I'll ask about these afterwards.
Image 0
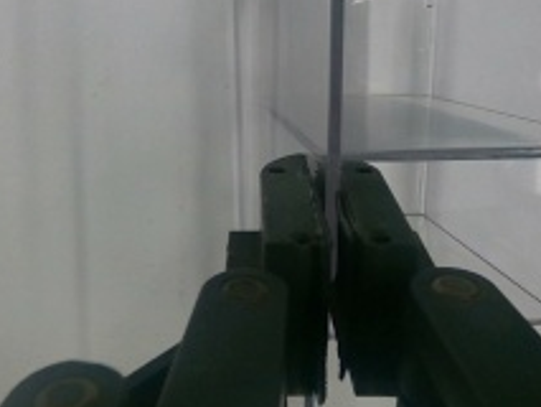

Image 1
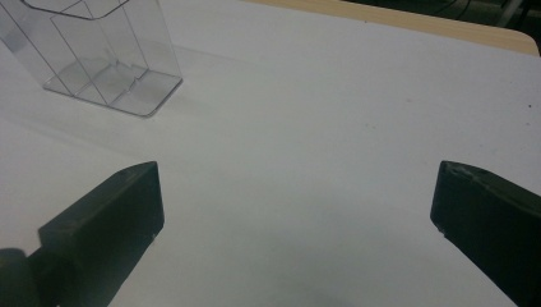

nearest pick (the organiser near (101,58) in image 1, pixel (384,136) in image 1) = the organiser near (101,58) in image 1
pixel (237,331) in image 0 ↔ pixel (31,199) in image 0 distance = 5.0 inches
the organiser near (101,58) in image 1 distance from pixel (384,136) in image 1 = 8.6 inches
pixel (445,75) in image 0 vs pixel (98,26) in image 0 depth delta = 2.0 inches
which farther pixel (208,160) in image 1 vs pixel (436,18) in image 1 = pixel (436,18) in image 1
